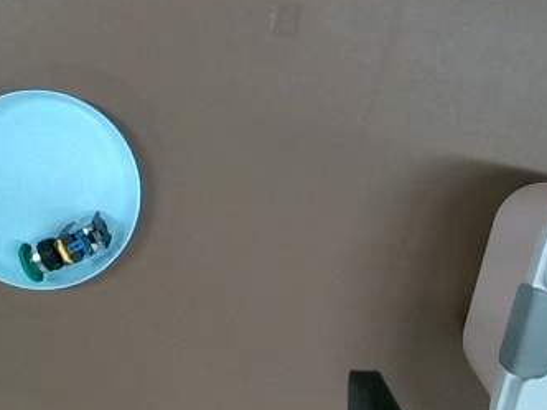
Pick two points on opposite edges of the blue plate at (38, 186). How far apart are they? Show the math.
Actual size: about 18.3 cm
Edge pixels: (40, 91), (40, 288)
Size in the image = 288 - 91 = 197 px
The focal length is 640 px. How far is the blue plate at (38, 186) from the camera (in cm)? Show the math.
Depth = focal length * actual size / size in the image = 640 * 18.3 / 197 = 59.5 cm
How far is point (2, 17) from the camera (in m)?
0.579
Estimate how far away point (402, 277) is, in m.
0.605
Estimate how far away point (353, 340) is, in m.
0.613
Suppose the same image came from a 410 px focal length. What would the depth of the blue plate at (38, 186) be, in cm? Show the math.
Depth = focal length * actual size / size in the image = 410 * 18.3 / 197 = 38.1 cm
